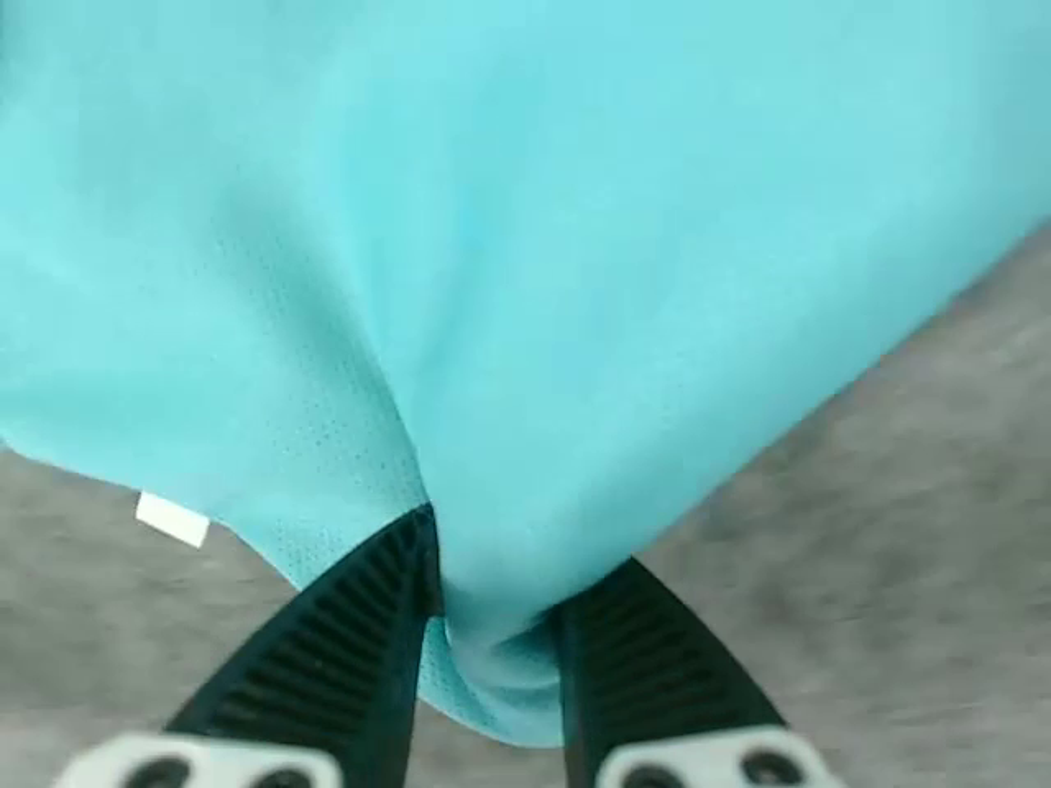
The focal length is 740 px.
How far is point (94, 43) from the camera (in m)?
0.123
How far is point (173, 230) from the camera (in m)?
0.135
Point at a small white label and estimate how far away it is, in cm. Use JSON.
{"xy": [173, 519], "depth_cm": 17.5}
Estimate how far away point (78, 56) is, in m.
0.124
